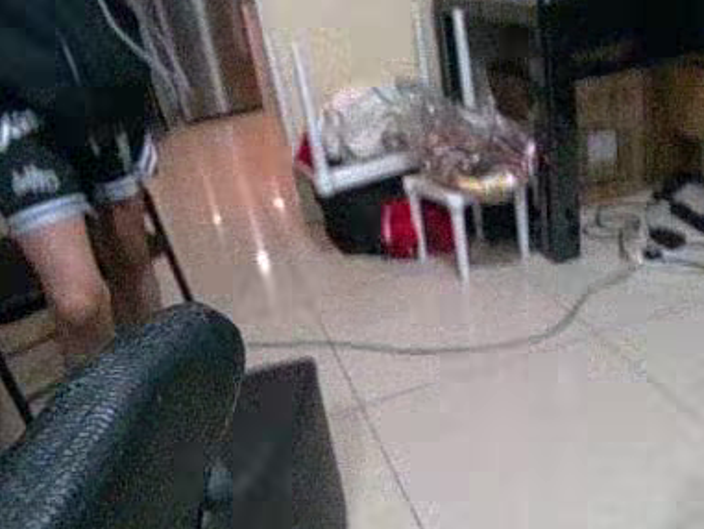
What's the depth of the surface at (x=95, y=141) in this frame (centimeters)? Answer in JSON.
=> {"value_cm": 127.0}
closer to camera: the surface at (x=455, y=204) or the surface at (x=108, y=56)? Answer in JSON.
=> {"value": "surface at (x=108, y=56)"}
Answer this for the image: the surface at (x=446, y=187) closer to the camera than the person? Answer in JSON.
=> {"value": false}
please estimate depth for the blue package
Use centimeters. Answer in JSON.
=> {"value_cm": null}
